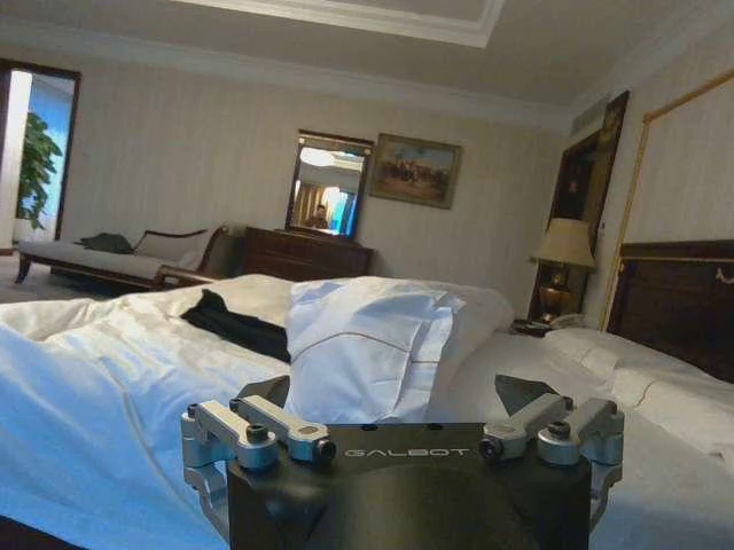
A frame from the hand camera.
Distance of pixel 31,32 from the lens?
4.498 m

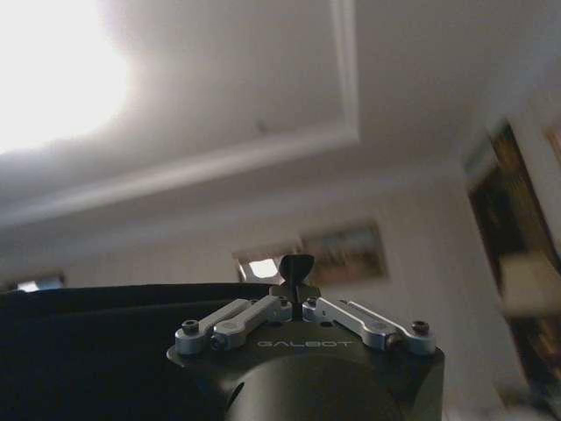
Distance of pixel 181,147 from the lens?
2.755 m

